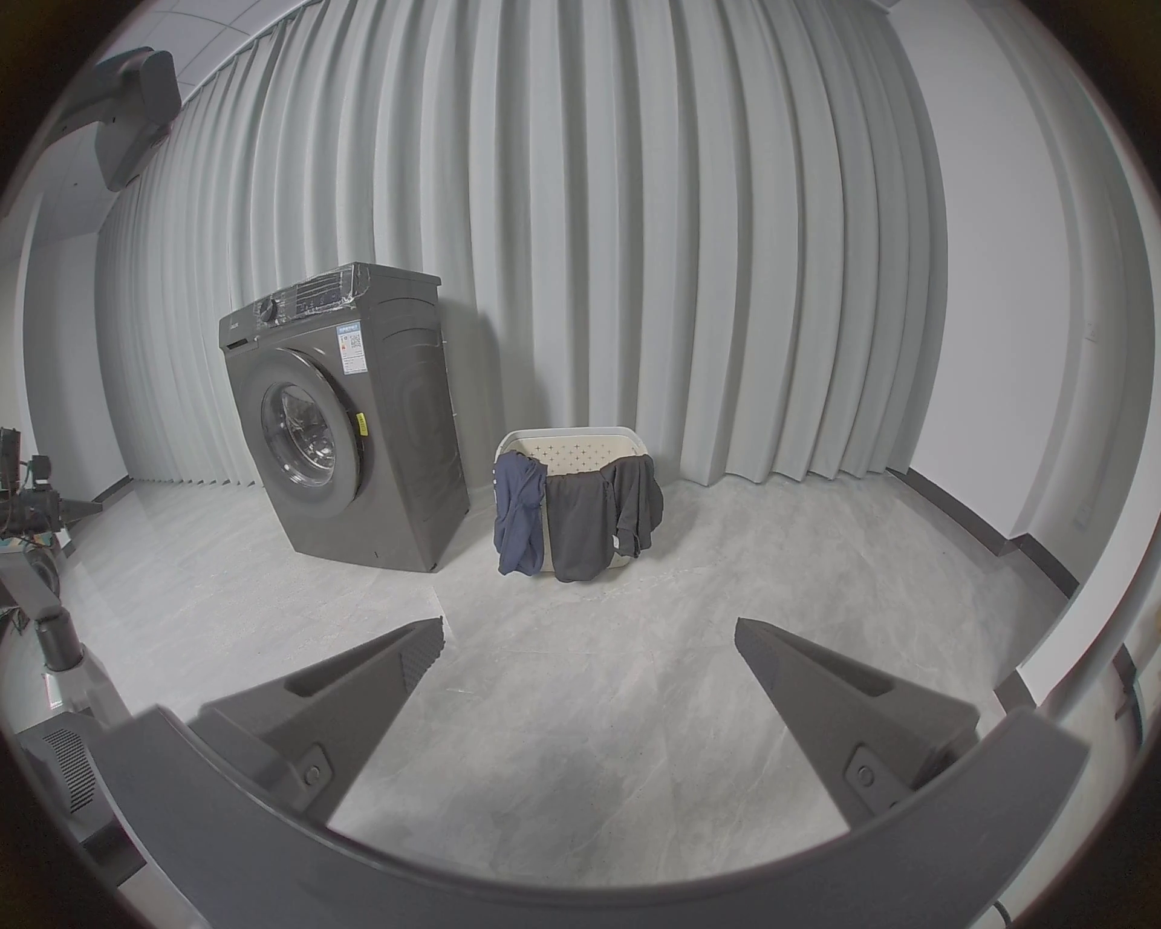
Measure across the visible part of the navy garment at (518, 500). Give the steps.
True size: about 27.5 cm
Endpoints: (517, 569), (520, 453)
Apparent size = sqrt((520 - 517)^2 + (569 - 453)^2) = 116 px
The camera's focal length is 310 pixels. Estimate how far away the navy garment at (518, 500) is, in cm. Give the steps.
Distance = focal length * true size / apparent size = 310 * 27.5 / 116 = 73.5 cm
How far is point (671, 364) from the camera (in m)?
1.088
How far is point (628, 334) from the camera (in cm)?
106.0
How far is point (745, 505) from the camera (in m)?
1.171
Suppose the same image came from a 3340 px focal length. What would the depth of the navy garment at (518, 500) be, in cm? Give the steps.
Distance = focal length * true size / apparent size = 3340 * 27.5 / 116 = 791.8 cm
